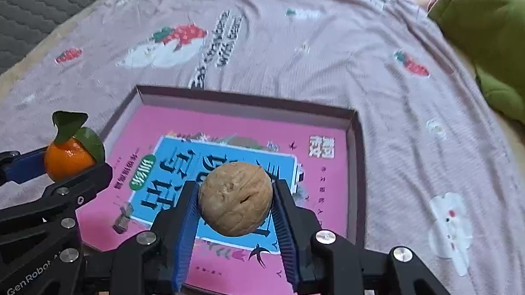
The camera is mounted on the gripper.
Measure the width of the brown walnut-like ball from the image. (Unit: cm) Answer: 3.0 centimetres.
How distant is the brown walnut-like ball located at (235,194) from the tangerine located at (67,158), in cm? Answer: 10.8 centimetres.
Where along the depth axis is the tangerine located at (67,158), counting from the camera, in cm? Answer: 13.4 centimetres.
